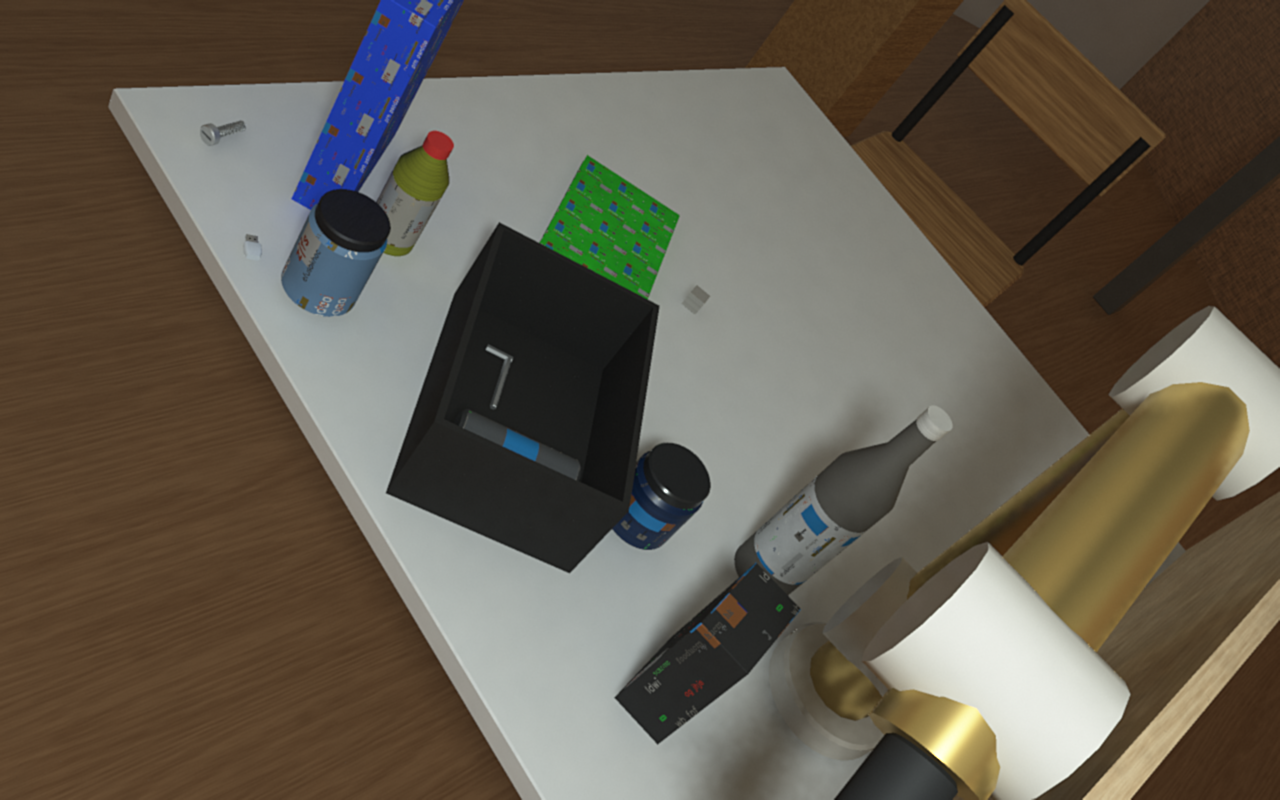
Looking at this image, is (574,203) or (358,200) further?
(574,203)

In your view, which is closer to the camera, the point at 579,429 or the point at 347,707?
the point at 579,429

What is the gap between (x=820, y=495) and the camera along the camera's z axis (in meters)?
1.220

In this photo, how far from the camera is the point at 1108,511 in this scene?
81.6 cm

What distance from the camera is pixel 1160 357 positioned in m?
0.976

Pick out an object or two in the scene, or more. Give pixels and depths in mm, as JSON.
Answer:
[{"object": "jar", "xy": [663, 495], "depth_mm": 1201}, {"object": "bolt", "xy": [215, 132], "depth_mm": 1282}]

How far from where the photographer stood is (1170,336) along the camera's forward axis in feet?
3.352

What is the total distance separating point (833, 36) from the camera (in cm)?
329.2

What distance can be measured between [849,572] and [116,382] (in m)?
1.138

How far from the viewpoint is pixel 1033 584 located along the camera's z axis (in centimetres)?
75.7

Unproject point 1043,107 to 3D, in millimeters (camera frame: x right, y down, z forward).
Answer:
(825, -598, 2451)

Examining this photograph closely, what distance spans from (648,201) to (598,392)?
1.249 ft

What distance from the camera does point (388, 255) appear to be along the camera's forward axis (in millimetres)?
1336

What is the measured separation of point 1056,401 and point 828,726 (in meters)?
0.922

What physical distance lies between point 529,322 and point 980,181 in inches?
113.96

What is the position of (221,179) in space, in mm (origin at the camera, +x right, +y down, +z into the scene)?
(-445, -234, 1275)

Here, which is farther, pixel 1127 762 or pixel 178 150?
pixel 178 150

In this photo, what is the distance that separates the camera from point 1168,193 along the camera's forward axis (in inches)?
184.43
